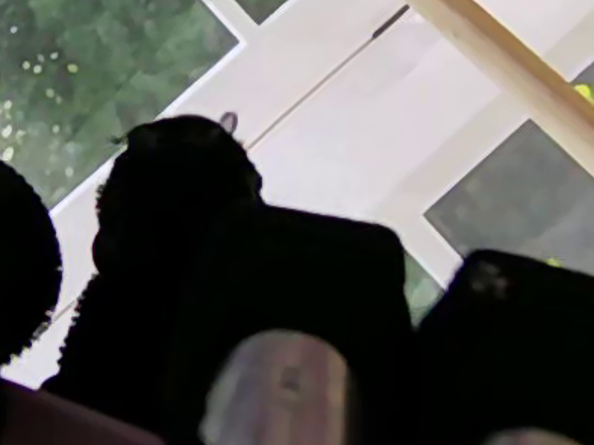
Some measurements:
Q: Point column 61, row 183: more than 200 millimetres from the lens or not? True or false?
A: True
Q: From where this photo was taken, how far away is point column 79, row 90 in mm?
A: 476
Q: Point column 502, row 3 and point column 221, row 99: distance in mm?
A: 161
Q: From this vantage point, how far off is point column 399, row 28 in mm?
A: 486
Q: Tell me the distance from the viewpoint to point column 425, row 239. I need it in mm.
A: 475
